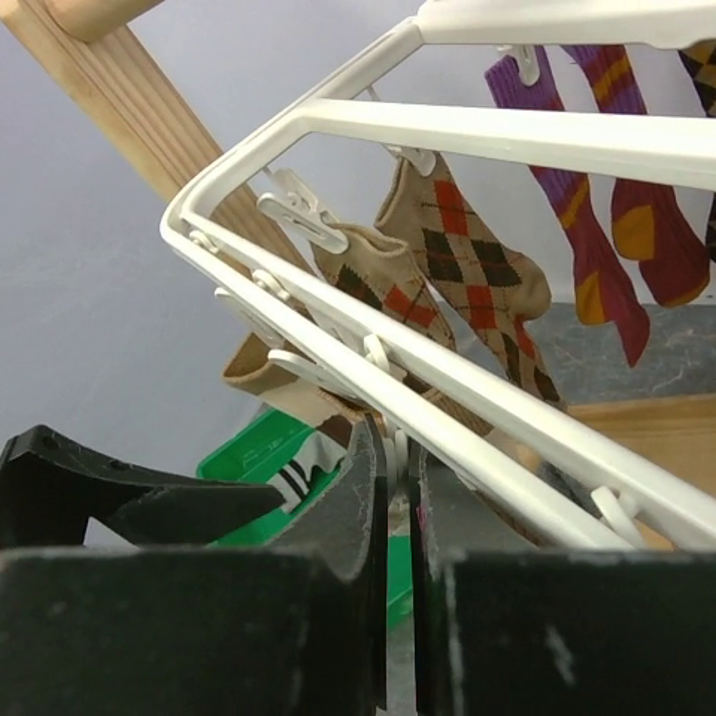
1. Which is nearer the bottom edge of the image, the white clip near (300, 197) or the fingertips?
the fingertips
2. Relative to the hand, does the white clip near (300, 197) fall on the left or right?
left
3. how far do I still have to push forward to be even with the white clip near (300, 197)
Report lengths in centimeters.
16.3 cm
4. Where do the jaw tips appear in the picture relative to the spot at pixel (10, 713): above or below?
above
